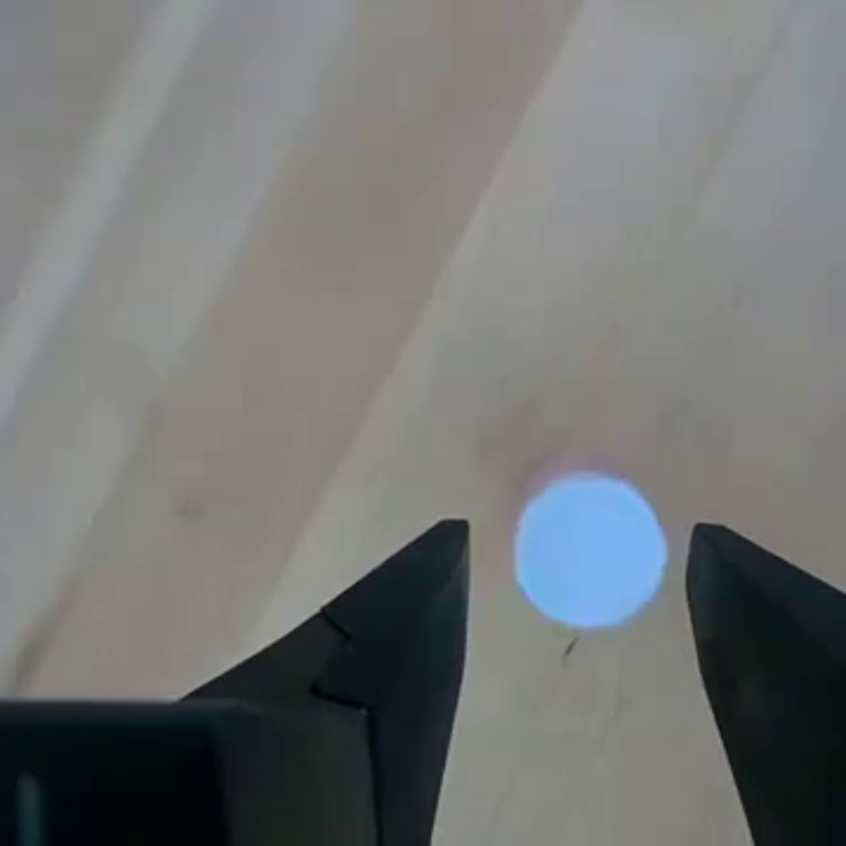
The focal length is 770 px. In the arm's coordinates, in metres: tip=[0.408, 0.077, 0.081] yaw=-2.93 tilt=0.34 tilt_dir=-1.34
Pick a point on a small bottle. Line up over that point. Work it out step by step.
Small bottle: at (590, 552)
Where the gripper would land: (574, 540)
Gap right in the picture ≈ 0.003 m
Gap up in the picture ≈ -0.003 m
Picture right, in the arm's axes = (cos(yaw), sin(yaw)) = (cos(-2.93), sin(-2.93)) = (-0.978, -0.210)
Picture up, in the arm's axes = (-sin(yaw), cos(yaw)) = (0.210, -0.978)
Move = gap right × picture right + gap up × picture up = 0.003 × (-0.978, -0.210) + (-0.003) × (0.210, -0.978) = (-0.004, 0.002) m
Target = tip + move = (0.408, 0.077) + (-0.004, 0.002) = (0.404, 0.079) m
Distance to move = √((-0.004)² + 0.002²) = 0.004 m
Lined up already (within 0.02 m)? 0.004 < 0.02, so yes
